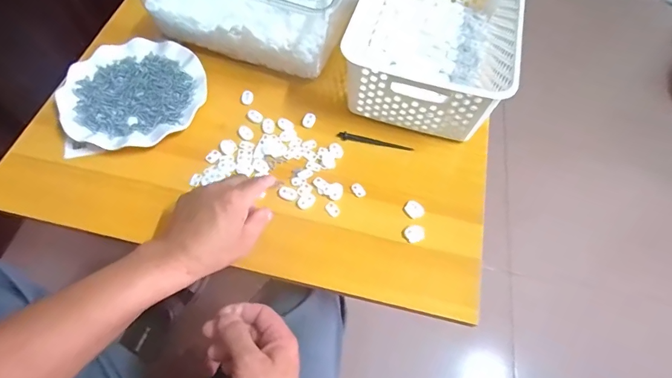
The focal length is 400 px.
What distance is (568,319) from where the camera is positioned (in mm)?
1018

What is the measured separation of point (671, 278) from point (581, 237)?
0.750 feet

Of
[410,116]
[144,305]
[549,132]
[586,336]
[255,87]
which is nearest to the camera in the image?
[144,305]

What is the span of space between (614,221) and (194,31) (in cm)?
108.3

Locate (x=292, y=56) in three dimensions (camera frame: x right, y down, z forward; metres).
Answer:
(-0.059, -0.180, 0.541)

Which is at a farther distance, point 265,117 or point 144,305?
point 265,117

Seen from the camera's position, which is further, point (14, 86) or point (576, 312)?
point (576, 312)

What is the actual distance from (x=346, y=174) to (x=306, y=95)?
0.14m

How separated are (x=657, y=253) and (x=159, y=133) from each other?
1080 mm

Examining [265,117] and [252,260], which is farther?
[265,117]

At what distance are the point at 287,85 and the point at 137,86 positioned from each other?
201mm

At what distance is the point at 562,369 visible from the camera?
3.230 feet

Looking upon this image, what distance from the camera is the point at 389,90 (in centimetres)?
48.7

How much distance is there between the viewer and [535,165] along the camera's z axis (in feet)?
4.16

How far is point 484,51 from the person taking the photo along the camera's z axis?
600 mm

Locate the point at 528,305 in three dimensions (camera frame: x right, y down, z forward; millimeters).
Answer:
(533, 322, 1104)

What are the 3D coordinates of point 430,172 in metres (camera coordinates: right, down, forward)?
(0.122, -0.021, 0.516)

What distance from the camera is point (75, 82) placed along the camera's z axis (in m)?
0.53

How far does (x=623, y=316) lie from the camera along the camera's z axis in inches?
36.63

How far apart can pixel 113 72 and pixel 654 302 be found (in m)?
1.15

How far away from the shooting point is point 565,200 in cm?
116.8

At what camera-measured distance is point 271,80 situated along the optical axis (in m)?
0.58

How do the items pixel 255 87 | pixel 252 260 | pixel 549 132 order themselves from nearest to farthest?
pixel 252 260
pixel 255 87
pixel 549 132
